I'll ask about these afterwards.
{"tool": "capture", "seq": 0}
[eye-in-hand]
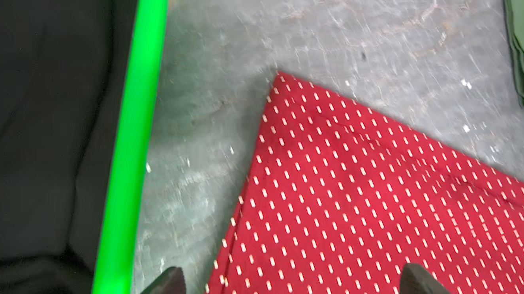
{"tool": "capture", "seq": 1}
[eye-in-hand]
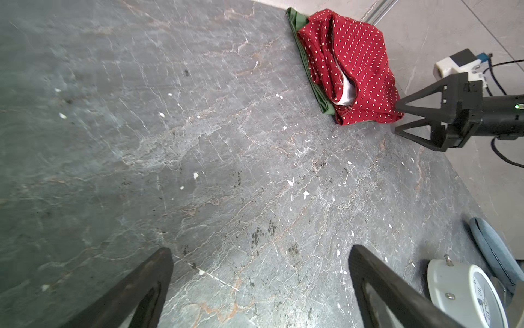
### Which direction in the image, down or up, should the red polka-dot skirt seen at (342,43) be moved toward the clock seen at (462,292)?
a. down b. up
a.

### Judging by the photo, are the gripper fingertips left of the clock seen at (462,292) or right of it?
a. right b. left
b.

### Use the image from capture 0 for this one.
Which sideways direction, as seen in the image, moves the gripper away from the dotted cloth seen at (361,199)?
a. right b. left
b.

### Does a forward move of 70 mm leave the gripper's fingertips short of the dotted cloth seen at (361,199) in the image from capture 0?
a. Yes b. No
a.

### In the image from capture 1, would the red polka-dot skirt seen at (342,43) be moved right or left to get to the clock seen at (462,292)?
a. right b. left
a.

